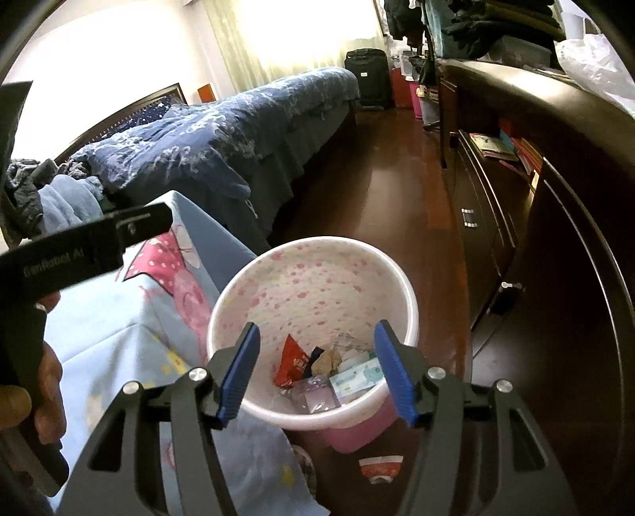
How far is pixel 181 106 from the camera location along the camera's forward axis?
6.177 ft

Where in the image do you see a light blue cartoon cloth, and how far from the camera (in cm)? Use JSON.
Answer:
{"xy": [131, 337], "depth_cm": 15.4}

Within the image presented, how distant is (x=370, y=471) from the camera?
1.235ft

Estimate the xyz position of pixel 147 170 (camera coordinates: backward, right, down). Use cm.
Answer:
(-56.0, -51.0, -28.0)

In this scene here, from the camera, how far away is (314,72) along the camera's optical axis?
105.5cm

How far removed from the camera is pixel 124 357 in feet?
0.458

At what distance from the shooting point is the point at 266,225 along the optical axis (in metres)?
0.806

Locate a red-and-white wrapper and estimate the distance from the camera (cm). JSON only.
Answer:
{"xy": [380, 468], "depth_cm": 37.3}

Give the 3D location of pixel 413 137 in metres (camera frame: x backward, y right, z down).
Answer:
(-1.534, 0.703, -0.935)

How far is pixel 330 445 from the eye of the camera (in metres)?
0.440

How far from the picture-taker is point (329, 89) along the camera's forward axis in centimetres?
108.2

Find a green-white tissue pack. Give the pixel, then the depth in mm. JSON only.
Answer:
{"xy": [357, 377], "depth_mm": 355}

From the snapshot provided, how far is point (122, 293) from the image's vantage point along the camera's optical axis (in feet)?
0.650

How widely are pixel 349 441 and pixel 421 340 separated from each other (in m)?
0.350

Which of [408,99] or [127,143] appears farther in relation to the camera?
[408,99]

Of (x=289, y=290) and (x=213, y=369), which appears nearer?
(x=213, y=369)

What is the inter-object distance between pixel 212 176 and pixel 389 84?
7.919 feet

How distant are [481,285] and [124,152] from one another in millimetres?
1248

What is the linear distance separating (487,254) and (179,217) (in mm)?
600

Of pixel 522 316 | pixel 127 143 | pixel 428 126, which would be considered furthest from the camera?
pixel 428 126

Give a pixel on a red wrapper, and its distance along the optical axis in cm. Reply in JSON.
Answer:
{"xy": [292, 363], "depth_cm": 37.8}
